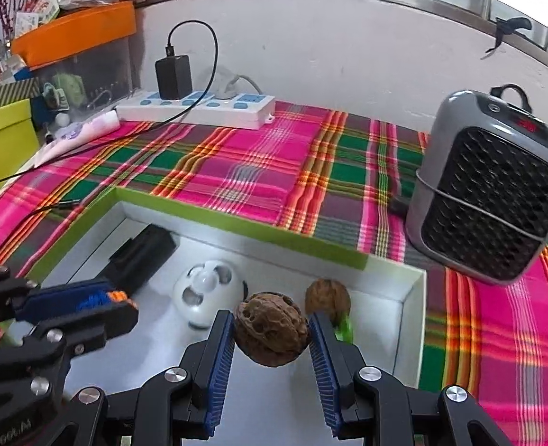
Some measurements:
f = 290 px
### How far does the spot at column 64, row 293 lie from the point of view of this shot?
11.5 cm

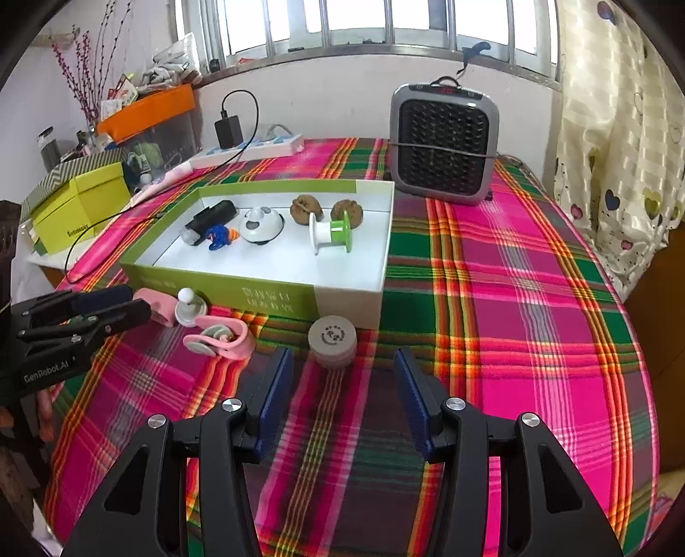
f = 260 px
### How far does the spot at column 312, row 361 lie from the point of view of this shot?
15.0 cm

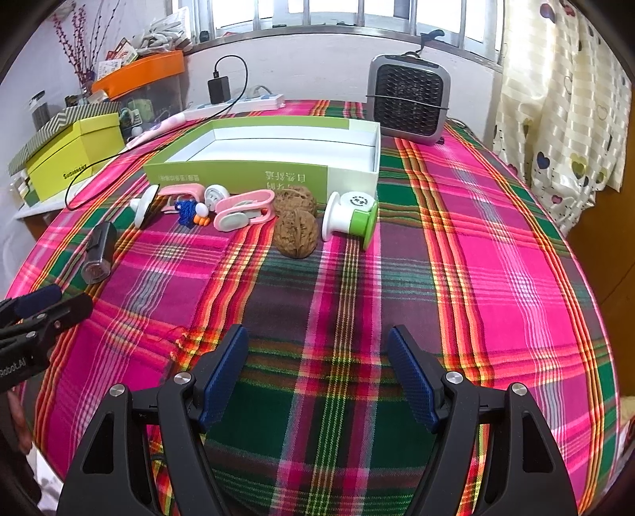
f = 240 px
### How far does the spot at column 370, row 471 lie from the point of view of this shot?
7.6 cm

